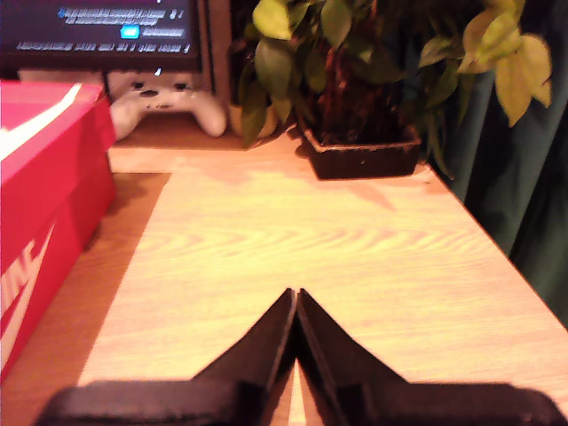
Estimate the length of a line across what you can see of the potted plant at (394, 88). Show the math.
Actual span ≈ 31.8 cm
Edges: (239, 88), (550, 88)
Span in the image = 550 − 239 = 311 px
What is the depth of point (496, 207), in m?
0.650
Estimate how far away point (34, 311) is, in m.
0.279
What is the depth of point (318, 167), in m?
0.453
